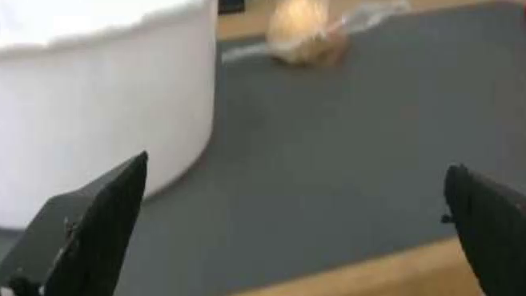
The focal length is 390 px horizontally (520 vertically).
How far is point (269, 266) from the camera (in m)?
0.21
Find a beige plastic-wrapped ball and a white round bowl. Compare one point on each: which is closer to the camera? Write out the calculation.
Beige plastic-wrapped ball: pixel (301, 17), depth ≈ 41.8 cm
White round bowl: pixel (29, 85), depth ≈ 19.0 cm
Depths: 19.0 < 41.8
Closer: white round bowl
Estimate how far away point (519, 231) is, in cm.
9.4
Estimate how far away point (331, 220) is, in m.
0.23
